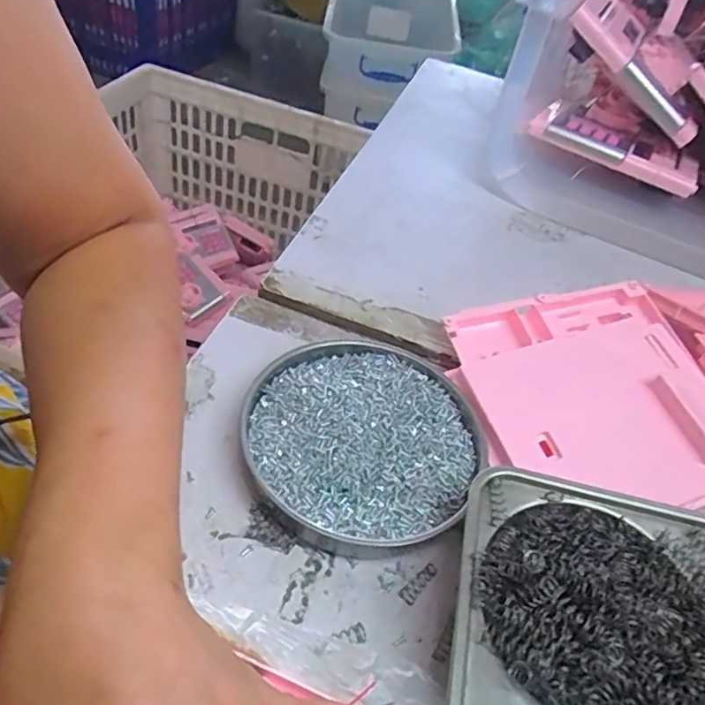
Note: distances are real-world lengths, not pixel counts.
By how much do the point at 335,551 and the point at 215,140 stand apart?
3.970 feet

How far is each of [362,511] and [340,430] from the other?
48 millimetres

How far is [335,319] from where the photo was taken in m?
0.43

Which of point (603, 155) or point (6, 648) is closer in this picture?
point (6, 648)

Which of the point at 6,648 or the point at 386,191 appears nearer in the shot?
the point at 6,648

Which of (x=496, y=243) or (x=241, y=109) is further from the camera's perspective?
(x=241, y=109)

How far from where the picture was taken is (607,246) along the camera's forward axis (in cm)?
56.5

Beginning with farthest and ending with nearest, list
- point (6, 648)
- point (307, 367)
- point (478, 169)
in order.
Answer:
point (478, 169) > point (307, 367) > point (6, 648)

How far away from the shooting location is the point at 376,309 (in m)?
0.43

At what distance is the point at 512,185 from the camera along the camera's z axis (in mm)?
580

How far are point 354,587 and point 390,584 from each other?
18mm

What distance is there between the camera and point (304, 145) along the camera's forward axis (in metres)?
1.29

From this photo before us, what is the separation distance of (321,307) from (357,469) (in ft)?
0.45

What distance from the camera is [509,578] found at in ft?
0.87

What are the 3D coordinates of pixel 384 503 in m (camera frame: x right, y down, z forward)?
(0.017, 0.080, 0.324)

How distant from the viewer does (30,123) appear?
0.27 m

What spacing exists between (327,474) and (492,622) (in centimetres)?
11.3

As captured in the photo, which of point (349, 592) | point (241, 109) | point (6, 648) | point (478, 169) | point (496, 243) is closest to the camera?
point (6, 648)

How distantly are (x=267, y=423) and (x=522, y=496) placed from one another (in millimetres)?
141

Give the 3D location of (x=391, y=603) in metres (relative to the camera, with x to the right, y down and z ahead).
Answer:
(0.019, 0.123, 0.301)

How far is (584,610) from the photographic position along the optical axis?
10.08 inches

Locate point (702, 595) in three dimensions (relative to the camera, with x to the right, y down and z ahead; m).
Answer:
(0.148, 0.103, 0.260)

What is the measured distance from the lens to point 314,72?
6.802ft
